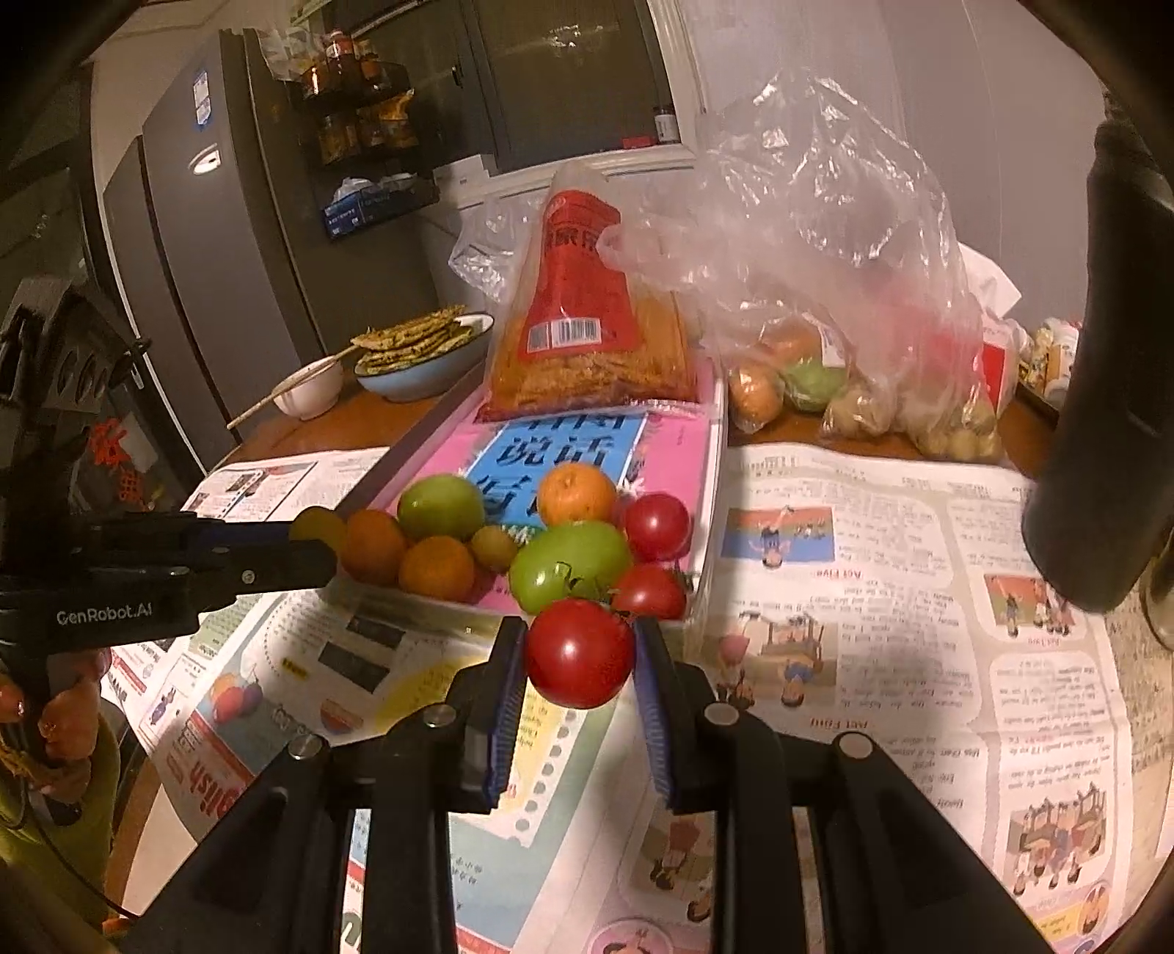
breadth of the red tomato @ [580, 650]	28mm
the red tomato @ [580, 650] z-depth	106mm
